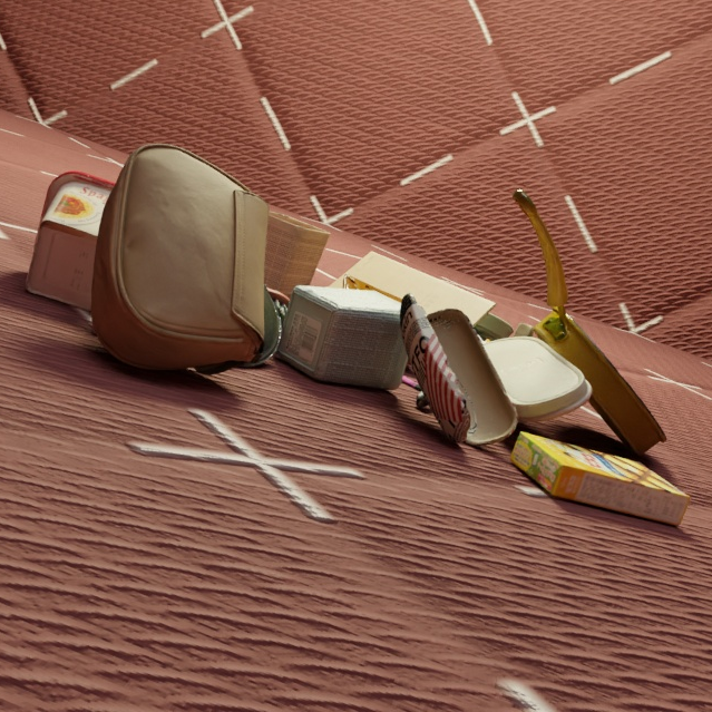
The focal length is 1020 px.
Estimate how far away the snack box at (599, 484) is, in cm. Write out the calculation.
Edges: (510, 456), (689, 502)
Real size ≈ 16.8 cm
Apparent size = √((689 − 510)² + (502 − 456)²) = 185 px
Distance from the camera = focal length × real size ÷ apparent size = 1020 × 16.8 ÷ 185 = 92.6 cm
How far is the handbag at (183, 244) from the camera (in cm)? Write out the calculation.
Edges: (177, 146), (177, 369)
Real size ≈ 19.2 cm
Apparent size = 369 − 146 = 223 px
Distance from the camera = focal length × real size ÷ apparent size = 1020 × 19.2 ÷ 223 = 87.8 cm
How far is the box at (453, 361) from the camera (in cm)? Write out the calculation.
Edges: (409, 294), (483, 445)
Real size ≈ 16.1 cm
Apparent size = √((483 − 409)² + (445 − 294)²) = 168 px
Distance from the camera = focal length × real size ÷ apparent size = 1020 × 16.1 ÷ 168 = 97.8 cm
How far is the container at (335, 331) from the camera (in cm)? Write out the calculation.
Edges: (277, 354), (406, 355)
Real size ≈ 13.2 cm
Apparent size = √((406 − 277)² + (355 − 354)²) = 129 px
Distance from the camera = focal length × real size ÷ apparent size = 1020 × 13.2 ÷ 129 = 104.4 cm
